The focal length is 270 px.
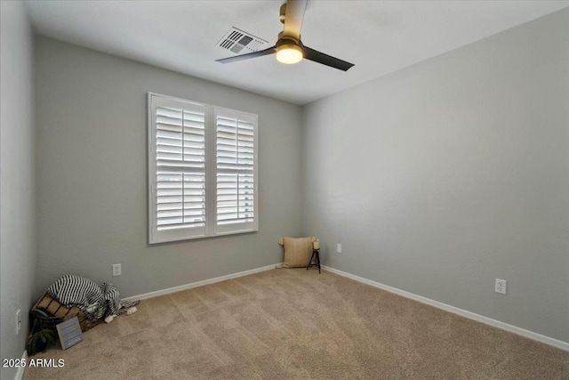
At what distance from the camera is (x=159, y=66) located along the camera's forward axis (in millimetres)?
3082

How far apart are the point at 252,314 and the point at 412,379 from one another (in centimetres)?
146

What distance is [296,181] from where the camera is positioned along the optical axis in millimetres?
4477

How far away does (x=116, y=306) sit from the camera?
2621 millimetres

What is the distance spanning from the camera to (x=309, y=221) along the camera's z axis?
4.40m

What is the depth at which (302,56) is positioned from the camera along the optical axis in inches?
79.0

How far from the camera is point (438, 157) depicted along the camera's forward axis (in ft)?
9.39

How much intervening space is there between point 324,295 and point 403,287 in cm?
93

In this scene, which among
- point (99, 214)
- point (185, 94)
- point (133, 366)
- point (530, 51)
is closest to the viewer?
point (133, 366)

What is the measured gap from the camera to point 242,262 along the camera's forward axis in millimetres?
3816

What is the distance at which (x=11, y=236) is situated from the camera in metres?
1.64

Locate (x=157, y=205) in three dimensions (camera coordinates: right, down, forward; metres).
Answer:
(-1.42, 0.17, 3.05)

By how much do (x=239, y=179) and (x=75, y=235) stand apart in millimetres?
1888

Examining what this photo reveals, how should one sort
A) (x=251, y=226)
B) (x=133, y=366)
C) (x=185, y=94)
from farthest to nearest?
(x=251, y=226) > (x=185, y=94) > (x=133, y=366)

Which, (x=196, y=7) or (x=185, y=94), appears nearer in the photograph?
(x=196, y=7)

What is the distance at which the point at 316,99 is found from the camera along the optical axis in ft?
13.8

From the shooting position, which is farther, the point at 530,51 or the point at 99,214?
the point at 99,214

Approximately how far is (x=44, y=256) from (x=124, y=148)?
1.22m

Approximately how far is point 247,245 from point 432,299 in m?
2.34

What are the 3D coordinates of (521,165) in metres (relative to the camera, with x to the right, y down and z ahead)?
(2.02, -0.21, 2.32)

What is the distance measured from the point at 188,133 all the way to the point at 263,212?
153 cm

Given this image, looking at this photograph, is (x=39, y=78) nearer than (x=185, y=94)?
Yes

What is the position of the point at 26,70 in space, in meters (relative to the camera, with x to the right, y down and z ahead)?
(-1.97, -0.91, 2.08)
